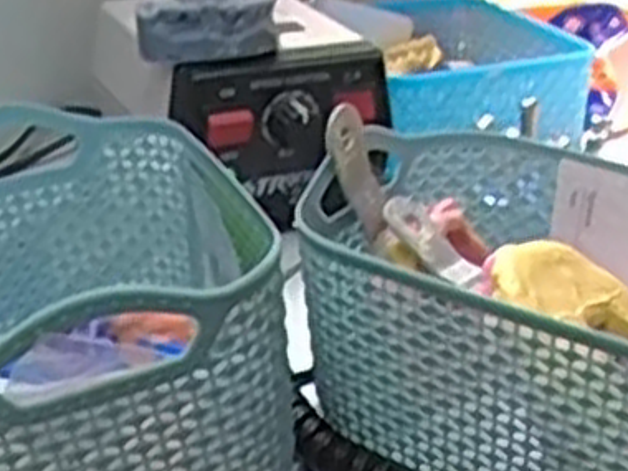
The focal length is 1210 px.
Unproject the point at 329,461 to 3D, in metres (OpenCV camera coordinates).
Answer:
(0.005, 0.074, 0.393)

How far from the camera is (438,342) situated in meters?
0.359

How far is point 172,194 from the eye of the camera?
0.460 metres

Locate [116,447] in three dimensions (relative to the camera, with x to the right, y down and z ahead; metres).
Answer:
(-0.051, 0.055, 0.315)

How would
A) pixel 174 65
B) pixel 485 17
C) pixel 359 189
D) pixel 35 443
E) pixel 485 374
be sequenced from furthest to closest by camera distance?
pixel 485 17
pixel 174 65
pixel 359 189
pixel 485 374
pixel 35 443

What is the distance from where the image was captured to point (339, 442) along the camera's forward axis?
400 mm

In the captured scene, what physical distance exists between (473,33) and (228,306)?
447 mm

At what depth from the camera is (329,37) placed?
0.567 metres

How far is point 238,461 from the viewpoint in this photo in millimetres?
334

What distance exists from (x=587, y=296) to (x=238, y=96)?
20.4cm

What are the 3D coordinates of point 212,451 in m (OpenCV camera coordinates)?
(-0.027, 0.059, 0.328)

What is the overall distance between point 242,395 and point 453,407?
74 mm

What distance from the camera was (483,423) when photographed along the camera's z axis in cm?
36.1

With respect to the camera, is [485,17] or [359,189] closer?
[359,189]

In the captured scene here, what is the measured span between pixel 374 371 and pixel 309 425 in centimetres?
3.9

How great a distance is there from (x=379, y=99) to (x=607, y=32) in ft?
0.710

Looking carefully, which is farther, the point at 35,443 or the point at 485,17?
the point at 485,17

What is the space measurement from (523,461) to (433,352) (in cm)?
4.2

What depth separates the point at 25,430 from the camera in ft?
0.998

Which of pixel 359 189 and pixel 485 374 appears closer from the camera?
pixel 485 374

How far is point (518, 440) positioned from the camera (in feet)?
1.166

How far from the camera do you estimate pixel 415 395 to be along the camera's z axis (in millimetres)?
374

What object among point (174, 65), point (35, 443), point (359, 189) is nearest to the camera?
point (35, 443)
